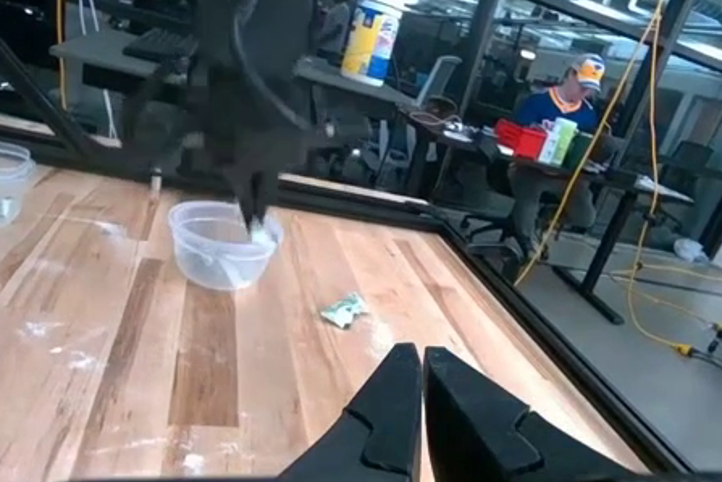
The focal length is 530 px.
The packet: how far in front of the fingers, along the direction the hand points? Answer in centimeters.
The packet: 35.3 centimeters.
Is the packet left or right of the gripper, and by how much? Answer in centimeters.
4.2 centimeters to the left or so.
